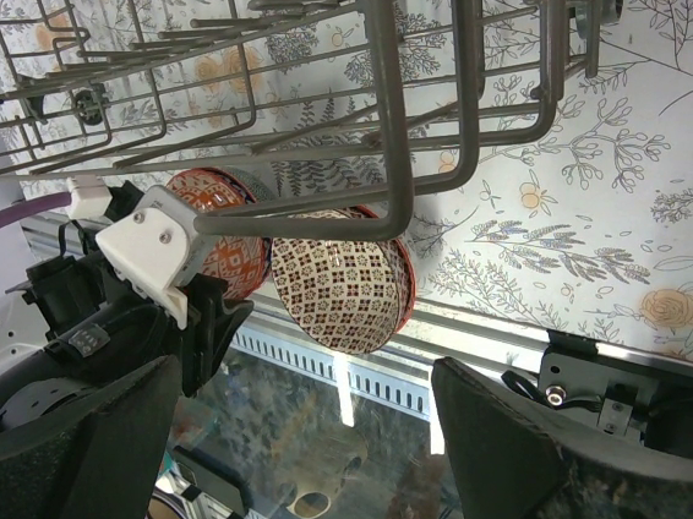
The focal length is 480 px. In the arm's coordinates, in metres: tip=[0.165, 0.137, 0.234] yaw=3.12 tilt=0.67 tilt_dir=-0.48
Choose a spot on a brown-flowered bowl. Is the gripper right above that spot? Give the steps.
Brown-flowered bowl: at (338, 287)
Going straight down, the gripper lands at: (513, 139)
Offset right in the picture ≈ -0.079 m
Offset up in the picture ≈ -0.102 m
Picture right, in the arm's axes = (cos(yaw), sin(yaw)) = (cos(3.12), sin(3.12)) = (-1.000, 0.022)
Picture up, in the arm's axes = (-sin(yaw), cos(yaw)) = (-0.022, -1.000)
Move = offset right * picture right + offset up * picture up = -0.079 * (-1.000, 0.022) + (-0.102) * (-0.022, -1.000) = (0.081, 0.100) m
Goal = tip + move = (0.165, 0.137) + (0.081, 0.100) = (0.246, 0.237) m
Distance to move = sqrt(0.081^2 + 0.100^2) = 0.129 m
Lined up (within 0.02 m)? 0.129 >= 0.02, so no
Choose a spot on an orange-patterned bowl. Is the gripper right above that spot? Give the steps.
Orange-patterned bowl: at (240, 261)
Going straight down, the gripper lands at: (513, 139)
Offset right in the picture ≈ -0.207 m
Offset up in the picture ≈ -0.144 m
Picture right, in the arm's axes = (cos(yaw), sin(yaw)) = (cos(3.12), sin(3.12)) = (-1.000, 0.022)
Picture up, in the arm's axes = (-sin(yaw), cos(yaw)) = (-0.022, -1.000)
Move = offset right * picture right + offset up * picture up = -0.207 * (-1.000, 0.022) + (-0.144) * (-0.022, -1.000) = (0.210, 0.139) m
Goal = tip + move = (0.165, 0.137) + (0.210, 0.139) = (0.375, 0.276) m
Distance to move = sqrt(0.210^2 + 0.139^2) = 0.252 m
Lined up (within 0.02 m)? 0.252 >= 0.02, so no
